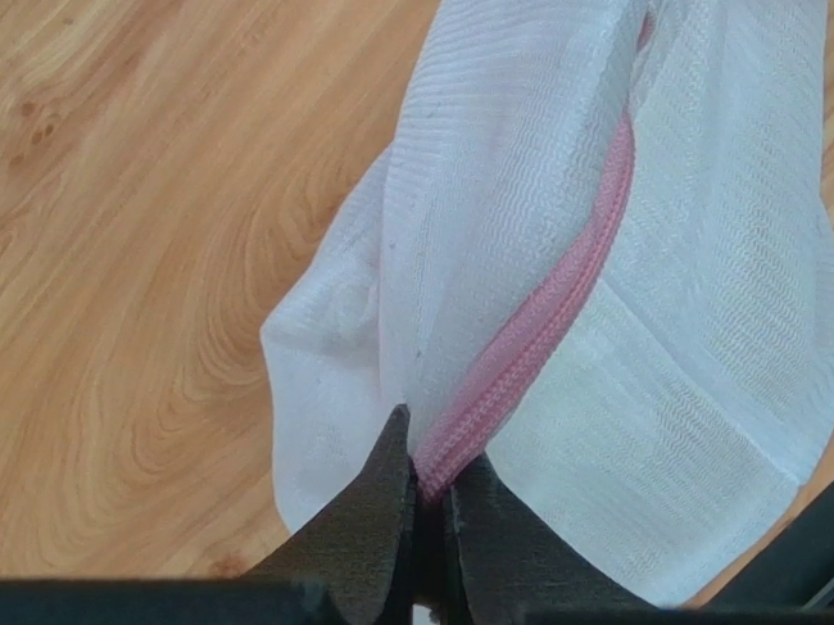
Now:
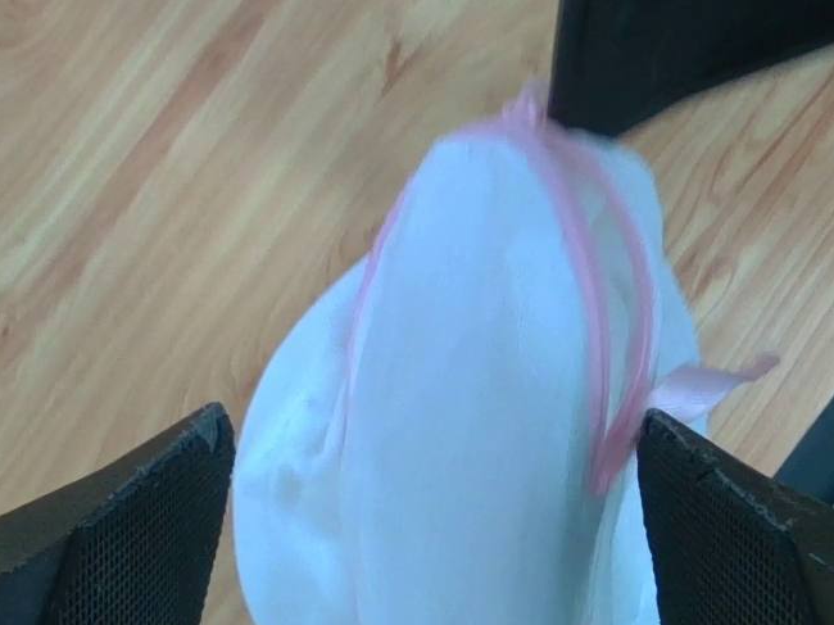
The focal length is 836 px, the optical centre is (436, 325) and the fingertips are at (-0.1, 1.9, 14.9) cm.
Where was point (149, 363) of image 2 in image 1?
[213, 179]
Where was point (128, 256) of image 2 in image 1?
[194, 49]
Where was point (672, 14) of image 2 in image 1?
out of view
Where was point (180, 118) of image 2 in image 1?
out of view
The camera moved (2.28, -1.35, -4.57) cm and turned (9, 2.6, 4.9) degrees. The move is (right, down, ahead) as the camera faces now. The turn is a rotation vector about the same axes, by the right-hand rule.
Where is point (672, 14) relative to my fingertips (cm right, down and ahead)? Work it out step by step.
Same point in image 1: out of view, so can't triangulate
Depth by eye ≈ 15.4 cm
Right of the camera = (x - centre x) × depth / focal length = (672 - 436) × 15.4 / 836 = 4.3 cm
Down from the camera = (y - centre y) × depth / focal length = (14 - 325) × 15.4 / 836 = -5.7 cm
Offset = (right, down, depth) - fingertips = (4.3, -5.7, 15.4) - (-0.1, 1.9, 14.9) = (4.4, -7.6, 0.5) cm
Between the fingers? no
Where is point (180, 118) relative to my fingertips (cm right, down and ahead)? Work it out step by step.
Same point in image 1: out of view, so can't triangulate
Depth by eye ≈ 33.6 cm
Right of the camera = (x - centre x) × depth / focal length = (180 - 436) × 33.6 / 836 = -10.3 cm
Down from the camera = (y - centre y) × depth / focal length = (118 - 325) × 33.6 / 836 = -8.3 cm
Offset = (right, down, depth) - fingertips = (-10.3, -8.3, 33.6) - (-0.1, 1.9, 14.9) = (-10.2, -10.2, 18.7) cm
Between the fingers? no
